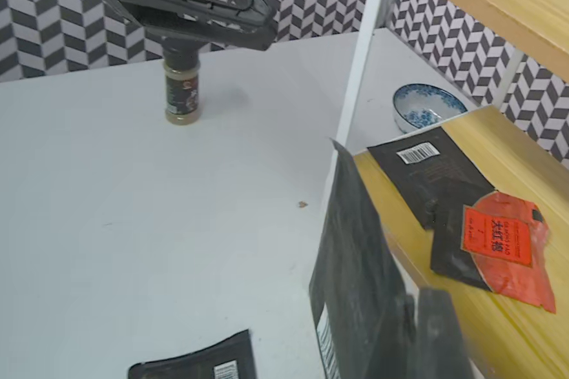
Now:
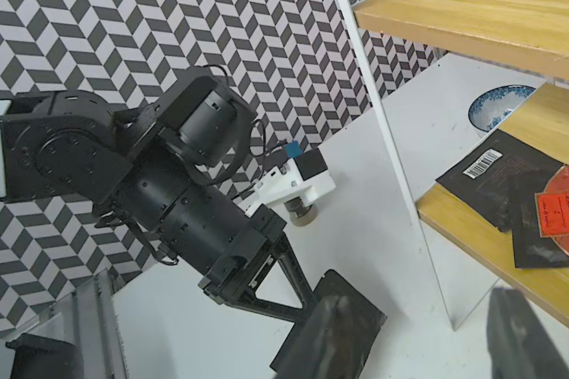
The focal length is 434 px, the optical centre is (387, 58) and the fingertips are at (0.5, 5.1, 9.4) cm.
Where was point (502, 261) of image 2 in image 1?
[417, 256]
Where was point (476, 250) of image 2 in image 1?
[393, 235]
